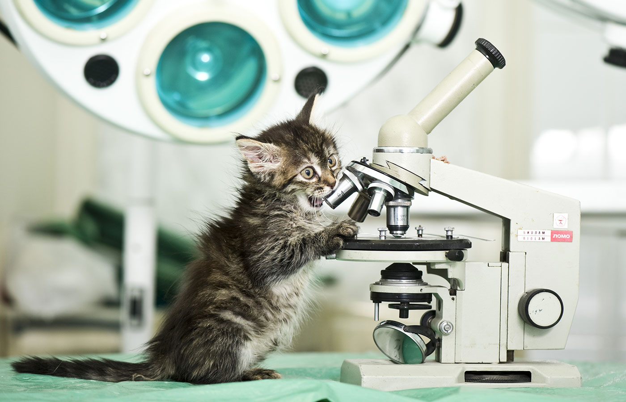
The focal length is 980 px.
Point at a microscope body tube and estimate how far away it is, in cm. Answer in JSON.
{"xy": [427, 115], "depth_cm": 82.0}
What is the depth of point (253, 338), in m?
0.84
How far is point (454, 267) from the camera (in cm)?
82.8
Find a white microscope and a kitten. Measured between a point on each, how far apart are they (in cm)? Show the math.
White microscope: at (474, 289), depth ≈ 82.6 cm
Kitten: at (242, 269), depth ≈ 85.2 cm
Gap in the image plane ≈ 19.9 cm
Depth gap = 85.2 − 82.6 = 2.6 cm
Straight-line distance = √(gap in the image plane² + depth gap²) = √(19.9² + 2.6²) = 20.1 cm
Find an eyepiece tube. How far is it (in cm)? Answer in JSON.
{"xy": [457, 84], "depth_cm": 81.9}
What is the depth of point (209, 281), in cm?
84.5
